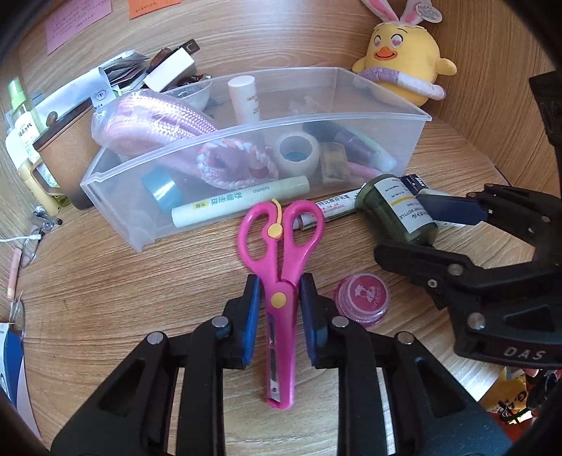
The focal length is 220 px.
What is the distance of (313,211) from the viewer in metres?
0.14

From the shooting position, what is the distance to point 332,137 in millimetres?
128

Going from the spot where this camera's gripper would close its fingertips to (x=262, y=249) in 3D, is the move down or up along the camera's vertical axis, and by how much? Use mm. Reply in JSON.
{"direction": "up", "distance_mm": 20}

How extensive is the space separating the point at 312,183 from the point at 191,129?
0.311ft

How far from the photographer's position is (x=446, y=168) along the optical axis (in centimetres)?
20.5

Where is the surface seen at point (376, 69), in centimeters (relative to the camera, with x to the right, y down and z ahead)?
(14.8, -24.6, 24.6)

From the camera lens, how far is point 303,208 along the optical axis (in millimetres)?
142

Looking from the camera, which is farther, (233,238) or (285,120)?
(233,238)

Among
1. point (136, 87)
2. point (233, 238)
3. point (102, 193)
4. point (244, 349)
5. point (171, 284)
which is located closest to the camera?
point (244, 349)

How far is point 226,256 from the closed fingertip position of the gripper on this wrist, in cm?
4.3

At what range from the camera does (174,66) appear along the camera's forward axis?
0.20 m

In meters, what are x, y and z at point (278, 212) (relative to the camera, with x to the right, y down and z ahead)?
(-0.002, -0.010, 0.143)

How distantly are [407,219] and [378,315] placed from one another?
58 mm

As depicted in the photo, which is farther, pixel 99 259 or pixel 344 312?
pixel 99 259

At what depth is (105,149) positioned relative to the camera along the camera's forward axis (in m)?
0.11

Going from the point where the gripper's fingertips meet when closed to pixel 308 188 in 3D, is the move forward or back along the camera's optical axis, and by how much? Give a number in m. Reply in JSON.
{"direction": "forward", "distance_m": 0.033}

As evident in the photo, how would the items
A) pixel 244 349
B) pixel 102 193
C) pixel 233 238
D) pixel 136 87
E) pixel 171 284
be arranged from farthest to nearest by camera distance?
pixel 136 87, pixel 233 238, pixel 171 284, pixel 102 193, pixel 244 349

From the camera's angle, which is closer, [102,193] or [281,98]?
[102,193]

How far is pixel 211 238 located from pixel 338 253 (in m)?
0.09

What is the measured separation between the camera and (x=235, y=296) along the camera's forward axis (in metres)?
0.13

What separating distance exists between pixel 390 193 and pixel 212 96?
0.709ft

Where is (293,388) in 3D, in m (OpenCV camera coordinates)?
(0.006, 0.082, 0.088)

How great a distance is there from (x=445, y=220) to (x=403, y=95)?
26.4 centimetres

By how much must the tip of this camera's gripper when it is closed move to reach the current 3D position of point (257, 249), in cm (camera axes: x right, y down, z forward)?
(-1.7, -2.0, 1.8)

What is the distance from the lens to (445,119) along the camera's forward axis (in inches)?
11.54

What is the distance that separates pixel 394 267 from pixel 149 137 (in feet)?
0.48

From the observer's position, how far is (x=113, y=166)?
10.8cm
